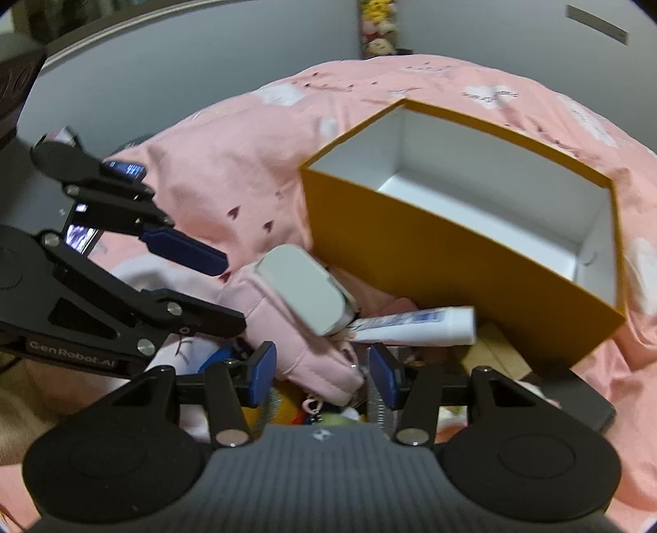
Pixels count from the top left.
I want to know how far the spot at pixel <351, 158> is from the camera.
about 32.7 centimeters
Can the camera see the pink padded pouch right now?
yes
